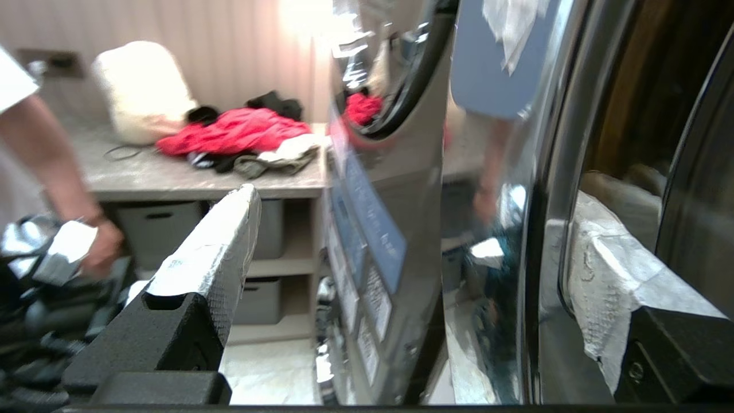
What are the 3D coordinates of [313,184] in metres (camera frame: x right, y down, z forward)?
(-0.190, -0.076, 1.298)

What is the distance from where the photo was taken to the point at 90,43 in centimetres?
153.2

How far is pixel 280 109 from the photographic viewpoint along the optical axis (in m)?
1.71

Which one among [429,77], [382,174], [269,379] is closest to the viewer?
[429,77]

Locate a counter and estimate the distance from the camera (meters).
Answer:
(172,183), 1.255 meters

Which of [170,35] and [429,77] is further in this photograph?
[170,35]

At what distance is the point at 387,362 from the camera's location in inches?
22.15

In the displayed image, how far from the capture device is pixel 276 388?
1.52 m

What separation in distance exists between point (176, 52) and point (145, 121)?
0.40 m

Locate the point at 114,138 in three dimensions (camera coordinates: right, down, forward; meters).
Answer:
(-1.054, -0.283, 1.543)

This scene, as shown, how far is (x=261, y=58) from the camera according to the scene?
168.5 centimetres

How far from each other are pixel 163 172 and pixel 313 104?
785mm

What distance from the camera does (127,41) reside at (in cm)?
155.4

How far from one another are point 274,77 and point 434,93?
1564 millimetres

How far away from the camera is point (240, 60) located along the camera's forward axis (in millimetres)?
1673

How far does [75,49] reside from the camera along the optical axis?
1.47 meters

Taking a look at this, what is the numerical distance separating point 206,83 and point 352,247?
1.43 metres

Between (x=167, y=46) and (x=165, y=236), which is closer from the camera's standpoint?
(x=165, y=236)
